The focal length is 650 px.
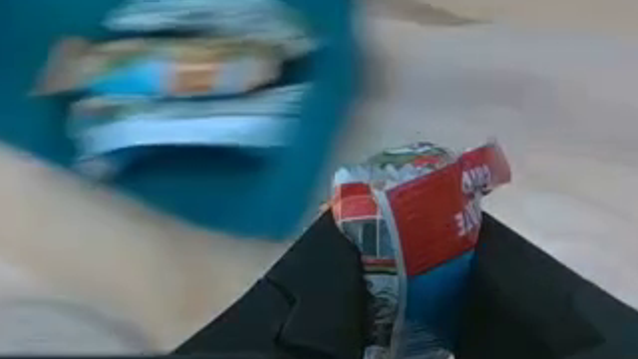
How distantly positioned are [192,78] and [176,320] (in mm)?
114

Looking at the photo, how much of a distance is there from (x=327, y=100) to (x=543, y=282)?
19.9cm

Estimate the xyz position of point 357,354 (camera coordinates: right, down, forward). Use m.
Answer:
(0.005, 0.023, 0.088)

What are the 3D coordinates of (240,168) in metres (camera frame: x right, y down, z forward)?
(-0.038, -0.006, 0.323)

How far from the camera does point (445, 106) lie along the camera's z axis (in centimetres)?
30.3

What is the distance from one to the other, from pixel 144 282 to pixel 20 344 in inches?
2.56

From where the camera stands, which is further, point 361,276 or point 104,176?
point 104,176

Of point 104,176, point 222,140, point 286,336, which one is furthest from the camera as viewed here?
point 104,176

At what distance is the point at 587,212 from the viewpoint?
26.9cm

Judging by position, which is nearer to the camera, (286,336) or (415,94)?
(286,336)

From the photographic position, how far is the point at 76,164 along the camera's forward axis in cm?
34.7

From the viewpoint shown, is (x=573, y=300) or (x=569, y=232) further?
(x=569, y=232)

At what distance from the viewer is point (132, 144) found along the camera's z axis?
31.5cm

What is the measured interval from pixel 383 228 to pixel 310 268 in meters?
0.01

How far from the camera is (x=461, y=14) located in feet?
1.03

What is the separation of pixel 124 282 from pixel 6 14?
15.1cm

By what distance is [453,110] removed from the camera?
0.30 metres

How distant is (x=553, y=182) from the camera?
0.28 meters

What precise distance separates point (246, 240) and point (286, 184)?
0.226 ft

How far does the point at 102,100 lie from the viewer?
0.33 meters

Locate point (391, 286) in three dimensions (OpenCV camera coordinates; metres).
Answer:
(0.010, 0.014, 0.086)

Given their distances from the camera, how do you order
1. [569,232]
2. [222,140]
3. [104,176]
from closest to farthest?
[569,232] → [222,140] → [104,176]

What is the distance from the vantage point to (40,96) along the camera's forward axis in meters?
0.35
